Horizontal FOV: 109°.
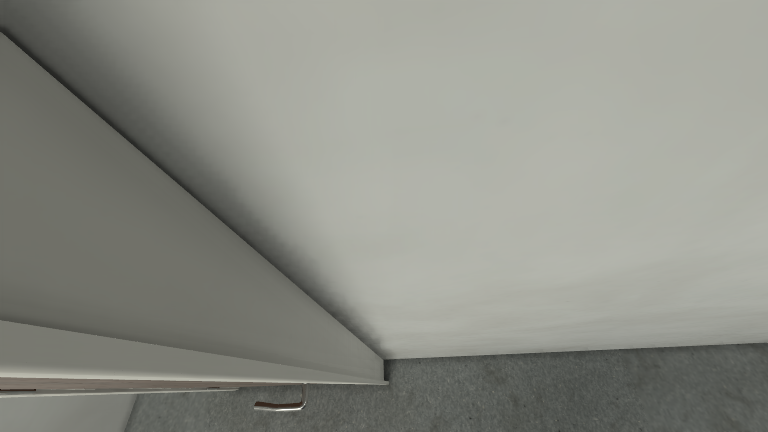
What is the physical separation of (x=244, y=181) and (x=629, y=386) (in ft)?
6.654

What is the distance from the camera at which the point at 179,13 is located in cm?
11.1

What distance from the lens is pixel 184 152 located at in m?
0.175

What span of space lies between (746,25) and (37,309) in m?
0.329

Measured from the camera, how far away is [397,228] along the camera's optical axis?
0.884 feet

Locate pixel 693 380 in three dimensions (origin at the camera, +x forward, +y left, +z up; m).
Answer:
(1.409, -1.567, -0.833)

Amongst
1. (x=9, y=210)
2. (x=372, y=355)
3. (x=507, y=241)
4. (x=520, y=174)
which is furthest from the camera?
(x=372, y=355)

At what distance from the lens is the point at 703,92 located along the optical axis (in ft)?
0.494

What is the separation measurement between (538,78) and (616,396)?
193.7 centimetres

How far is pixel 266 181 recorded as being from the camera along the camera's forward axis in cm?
20.2

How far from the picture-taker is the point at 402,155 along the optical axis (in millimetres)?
184

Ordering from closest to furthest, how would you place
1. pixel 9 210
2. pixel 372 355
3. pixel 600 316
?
pixel 9 210 < pixel 600 316 < pixel 372 355

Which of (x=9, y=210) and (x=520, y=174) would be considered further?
(x=520, y=174)

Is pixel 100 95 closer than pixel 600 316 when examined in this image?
Yes

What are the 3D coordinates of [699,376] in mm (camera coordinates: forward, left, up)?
(1416, -1604, -816)

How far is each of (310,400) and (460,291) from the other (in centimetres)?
146.3

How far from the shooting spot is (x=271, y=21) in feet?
0.377

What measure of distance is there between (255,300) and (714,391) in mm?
2223

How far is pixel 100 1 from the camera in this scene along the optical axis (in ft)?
0.351

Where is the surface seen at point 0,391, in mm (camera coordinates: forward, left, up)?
(653, 900, -412)

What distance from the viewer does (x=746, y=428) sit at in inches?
51.17

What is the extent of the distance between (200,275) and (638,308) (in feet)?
2.744

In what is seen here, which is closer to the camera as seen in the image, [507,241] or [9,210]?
[9,210]
